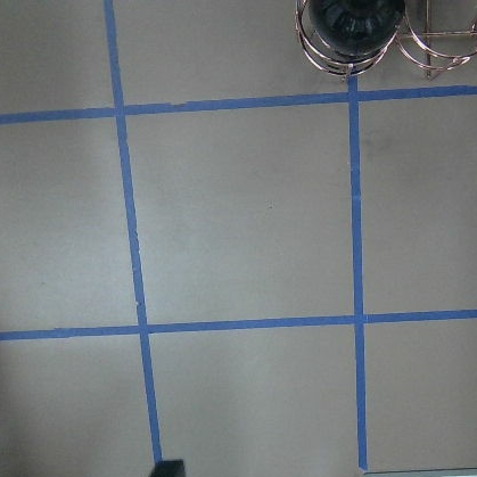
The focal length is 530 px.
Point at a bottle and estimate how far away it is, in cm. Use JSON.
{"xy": [355, 27], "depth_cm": 37.6}
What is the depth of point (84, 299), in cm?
59.0
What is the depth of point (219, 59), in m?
0.537
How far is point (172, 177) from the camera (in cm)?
56.2
